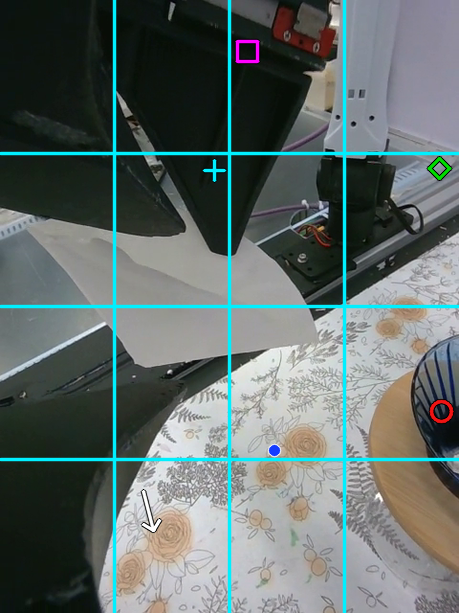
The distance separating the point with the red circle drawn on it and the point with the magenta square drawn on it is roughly 20.2 cm.
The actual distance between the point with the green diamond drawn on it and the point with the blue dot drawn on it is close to 56.8 cm.
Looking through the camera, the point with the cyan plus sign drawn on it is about 15.2 cm away.
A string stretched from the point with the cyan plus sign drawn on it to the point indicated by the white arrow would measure 31.7 cm.
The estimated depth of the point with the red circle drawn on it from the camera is 20.9 cm.
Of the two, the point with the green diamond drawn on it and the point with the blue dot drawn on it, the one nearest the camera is the point with the blue dot drawn on it.
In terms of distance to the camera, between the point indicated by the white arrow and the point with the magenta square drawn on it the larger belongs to the point indicated by the white arrow.
